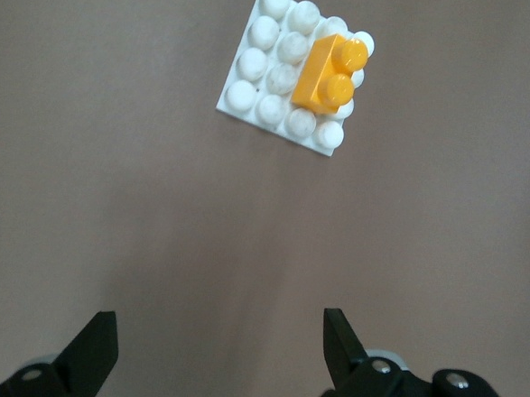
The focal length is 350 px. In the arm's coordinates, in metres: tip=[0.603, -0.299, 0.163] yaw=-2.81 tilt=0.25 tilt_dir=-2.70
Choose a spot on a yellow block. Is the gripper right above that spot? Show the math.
Yellow block: pixel (324, 87)
Spot straight below the gripper: (188, 239)
Offset right in the image ≈ 0.115 m
Offset up in the image ≈ 0.135 m
Image right, in the arm's axes = (cos(yaw), sin(yaw)) = (cos(-2.81), sin(-2.81)) = (-0.946, -0.326)
Image up, in the arm's axes = (-sin(yaw), cos(yaw)) = (0.326, -0.946)
Move = offset right × image right + offset up × image up = 0.115 × (-0.946, -0.326) + 0.135 × (0.326, -0.946) = (-0.065, -0.165) m
Target = tip + move = (0.603, -0.299) + (-0.065, -0.165) = (0.538, -0.464) m
Length of the move = √((-0.065)² + (-0.165)²) = 0.177 m
Lined up (within 0.02 m)? 0.177 ≥ 0.02, so no
